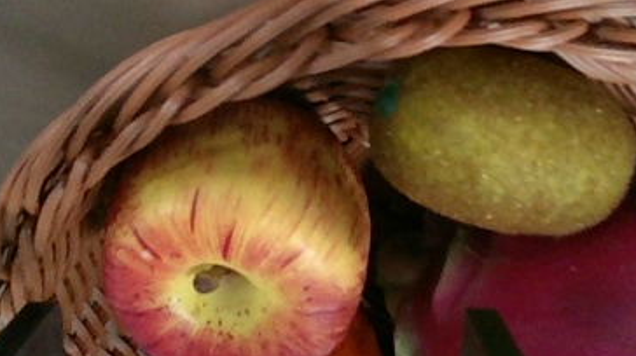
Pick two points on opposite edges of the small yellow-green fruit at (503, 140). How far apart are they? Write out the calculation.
Real size ≈ 6.5 cm
Opposite edges: (375, 112), (634, 169)
Apparent size = √((634 - 375)² + (169 - 112)²) = 265 px
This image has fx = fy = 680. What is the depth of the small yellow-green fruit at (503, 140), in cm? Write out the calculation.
Distance from the camera = focal length × real size / apparent size = 680 × 6.5 / 265 = 16.7 cm
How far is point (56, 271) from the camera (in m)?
0.183
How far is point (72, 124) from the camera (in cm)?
14.1
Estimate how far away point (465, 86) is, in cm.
15.4
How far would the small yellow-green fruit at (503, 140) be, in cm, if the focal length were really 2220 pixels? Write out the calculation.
Distance from the camera = focal length × real size / apparent size = 2220 × 6.5 / 265 = 54.5 cm
